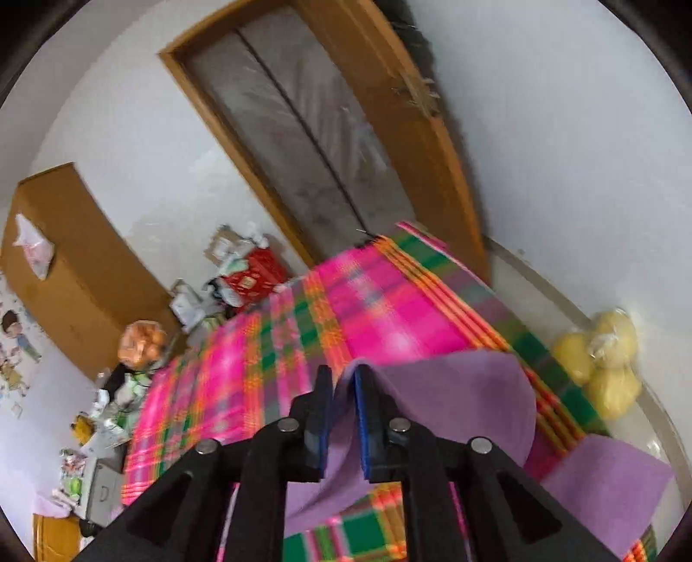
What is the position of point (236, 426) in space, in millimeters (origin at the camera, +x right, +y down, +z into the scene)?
(-146, 169, 316)

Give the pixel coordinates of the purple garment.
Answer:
(458, 389)

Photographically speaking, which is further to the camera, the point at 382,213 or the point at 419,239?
the point at 382,213

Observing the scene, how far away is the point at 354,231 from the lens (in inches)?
75.14

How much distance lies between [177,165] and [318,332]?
1.508m

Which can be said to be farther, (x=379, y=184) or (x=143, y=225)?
(x=379, y=184)

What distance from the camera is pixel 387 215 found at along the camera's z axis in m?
1.881

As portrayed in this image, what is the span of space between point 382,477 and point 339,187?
1.843 m

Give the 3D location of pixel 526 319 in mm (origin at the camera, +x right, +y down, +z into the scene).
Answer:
(766, 66, 918)

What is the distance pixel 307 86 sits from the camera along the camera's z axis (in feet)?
4.145

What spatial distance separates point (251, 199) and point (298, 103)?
719 millimetres

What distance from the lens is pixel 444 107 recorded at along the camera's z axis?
0.878 metres

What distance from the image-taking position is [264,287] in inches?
57.10

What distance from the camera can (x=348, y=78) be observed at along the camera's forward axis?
116.4 cm

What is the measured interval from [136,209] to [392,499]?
1916 millimetres

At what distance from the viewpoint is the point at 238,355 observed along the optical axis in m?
0.440

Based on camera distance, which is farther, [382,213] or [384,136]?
[382,213]

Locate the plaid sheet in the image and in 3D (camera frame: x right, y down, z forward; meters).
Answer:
(302, 337), at (-0.060, 0.051, 0.387)

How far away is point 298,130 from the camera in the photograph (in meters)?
1.433
